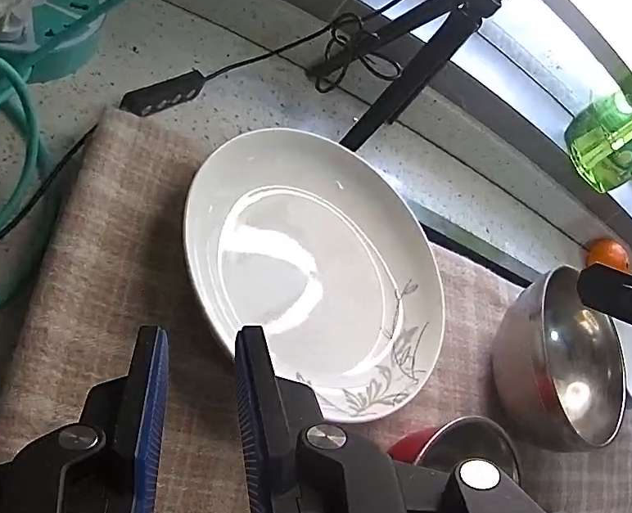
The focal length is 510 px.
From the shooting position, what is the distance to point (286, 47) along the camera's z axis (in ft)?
1.381

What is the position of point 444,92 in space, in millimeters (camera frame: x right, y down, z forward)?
(135, -160, 481)

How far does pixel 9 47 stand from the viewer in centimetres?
24.7

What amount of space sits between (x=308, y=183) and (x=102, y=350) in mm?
170

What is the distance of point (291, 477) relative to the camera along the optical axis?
7.8 centimetres

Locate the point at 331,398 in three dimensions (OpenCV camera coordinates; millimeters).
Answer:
(10, 77, 269)

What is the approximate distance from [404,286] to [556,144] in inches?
12.99

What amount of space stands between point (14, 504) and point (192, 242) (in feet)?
0.616

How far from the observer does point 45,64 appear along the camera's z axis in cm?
27.2

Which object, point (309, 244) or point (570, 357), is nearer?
point (309, 244)

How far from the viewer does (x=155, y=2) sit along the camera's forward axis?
0.378m

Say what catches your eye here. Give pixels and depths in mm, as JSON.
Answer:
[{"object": "checked cloth", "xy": [79, 322], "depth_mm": 212}]

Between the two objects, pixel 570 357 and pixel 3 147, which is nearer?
pixel 3 147

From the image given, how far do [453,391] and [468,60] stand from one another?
12.82 inches

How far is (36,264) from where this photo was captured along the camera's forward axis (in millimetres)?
242

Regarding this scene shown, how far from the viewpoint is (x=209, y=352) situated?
0.250 m

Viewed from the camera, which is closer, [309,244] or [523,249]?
[309,244]

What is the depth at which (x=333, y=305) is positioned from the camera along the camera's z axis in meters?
0.312
